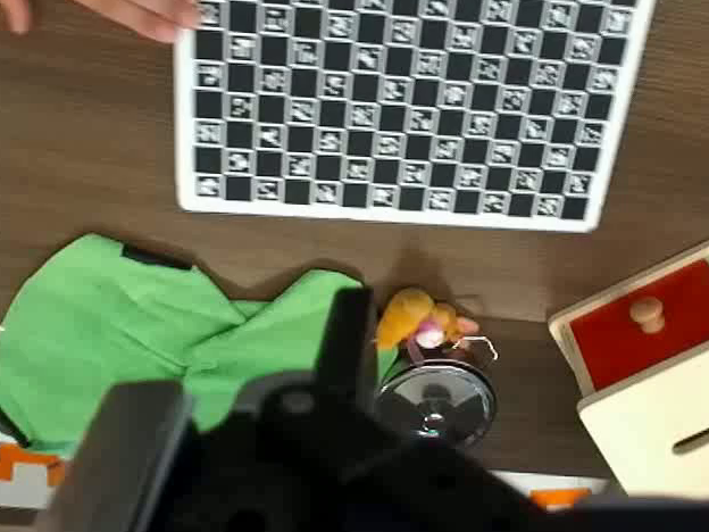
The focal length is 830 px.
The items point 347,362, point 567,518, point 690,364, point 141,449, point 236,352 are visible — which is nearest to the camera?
point 567,518

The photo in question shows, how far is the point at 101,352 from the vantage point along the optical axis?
706 millimetres

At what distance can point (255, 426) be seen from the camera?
0.382ft

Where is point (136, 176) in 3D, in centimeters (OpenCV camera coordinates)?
(-15.1, -6.3, 60.9)

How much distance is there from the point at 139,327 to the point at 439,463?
62.2 centimetres

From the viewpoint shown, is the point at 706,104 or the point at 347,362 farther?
the point at 706,104

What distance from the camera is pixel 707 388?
55.5 cm

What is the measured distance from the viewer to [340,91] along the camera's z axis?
56.3cm

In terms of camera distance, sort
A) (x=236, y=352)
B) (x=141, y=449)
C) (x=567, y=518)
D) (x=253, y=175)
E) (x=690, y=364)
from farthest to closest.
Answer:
(x=236, y=352), (x=253, y=175), (x=690, y=364), (x=141, y=449), (x=567, y=518)

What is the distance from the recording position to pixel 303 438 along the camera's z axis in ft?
0.358

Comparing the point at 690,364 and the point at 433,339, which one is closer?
the point at 690,364

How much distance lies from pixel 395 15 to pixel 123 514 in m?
0.479

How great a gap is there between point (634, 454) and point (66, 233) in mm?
444

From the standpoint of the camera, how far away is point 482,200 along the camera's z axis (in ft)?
1.977

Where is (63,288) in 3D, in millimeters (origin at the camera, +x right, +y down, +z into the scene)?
(-220, 16, 675)

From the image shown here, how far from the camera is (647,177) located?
1.919ft

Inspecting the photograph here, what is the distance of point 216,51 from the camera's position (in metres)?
0.553

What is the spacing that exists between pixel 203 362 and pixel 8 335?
150 millimetres

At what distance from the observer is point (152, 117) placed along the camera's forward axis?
22.92 inches

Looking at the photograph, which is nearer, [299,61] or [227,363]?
[299,61]

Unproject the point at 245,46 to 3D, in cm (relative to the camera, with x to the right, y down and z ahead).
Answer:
(-7.0, -14.3, 55.0)

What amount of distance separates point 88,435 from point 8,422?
68.5 centimetres

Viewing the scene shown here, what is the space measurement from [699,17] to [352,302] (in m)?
0.472
